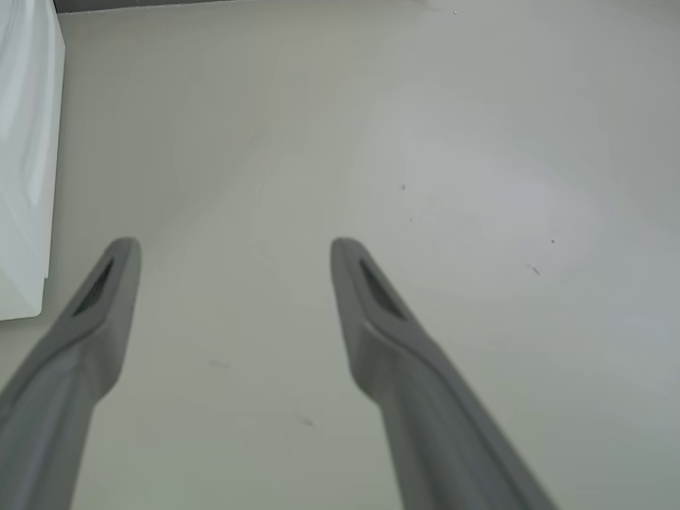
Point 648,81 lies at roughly 88.9 centimeters from the camera.
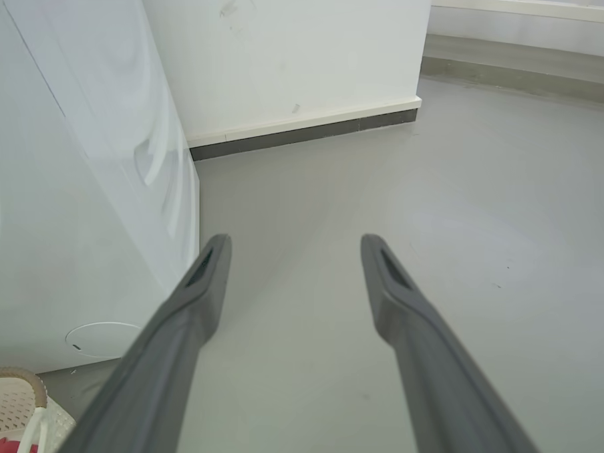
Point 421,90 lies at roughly 120.0 centimeters from the camera.
